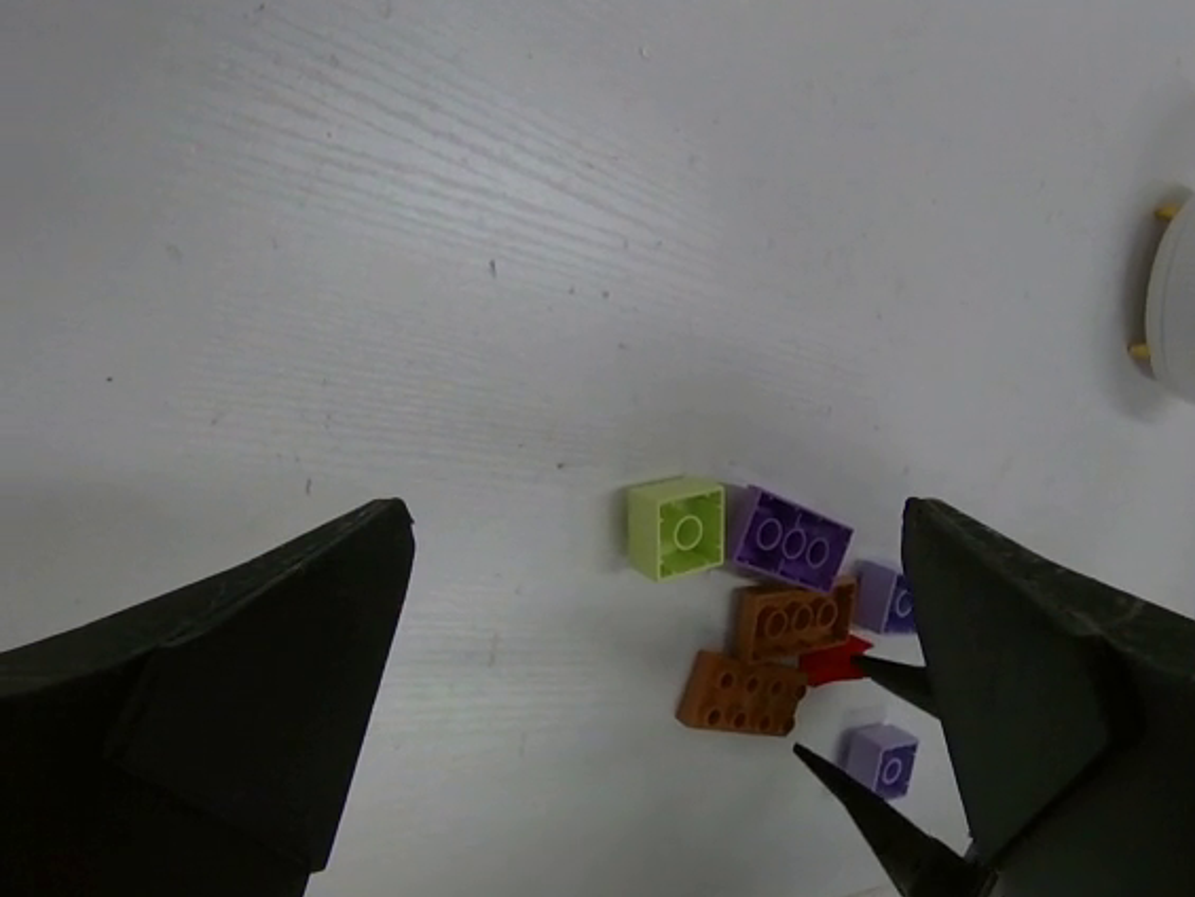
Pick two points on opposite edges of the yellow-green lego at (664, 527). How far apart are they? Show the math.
True span ≈ 3.7 cm
Edges: (628, 529), (725, 525)
Span in the image = √((725 − 628)² + (529 − 525)²) = 97 px
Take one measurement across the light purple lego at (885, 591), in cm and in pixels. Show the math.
True span ≈ 3.2 cm
Edges: (885, 565), (885, 633)
Span in the image = 633 − 565 = 68 px
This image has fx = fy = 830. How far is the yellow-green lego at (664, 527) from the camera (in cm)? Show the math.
Depth = focal length × true span / span in the image = 830 × 3.7 / 97 = 31.7 cm
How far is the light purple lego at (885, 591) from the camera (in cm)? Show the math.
Depth = focal length × true span / span in the image = 830 × 3.2 / 68 = 39.1 cm
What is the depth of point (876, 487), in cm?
40.4
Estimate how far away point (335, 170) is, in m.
0.23
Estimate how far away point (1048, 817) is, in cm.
9.0
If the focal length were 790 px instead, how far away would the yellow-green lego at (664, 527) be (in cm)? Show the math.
Depth = focal length × true span / span in the image = 790 × 3.7 / 97 = 30.1 cm
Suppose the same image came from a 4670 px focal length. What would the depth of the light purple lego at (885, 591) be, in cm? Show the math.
Depth = focal length × true span / span in the image = 4670 × 3.2 / 68 = 219.8 cm
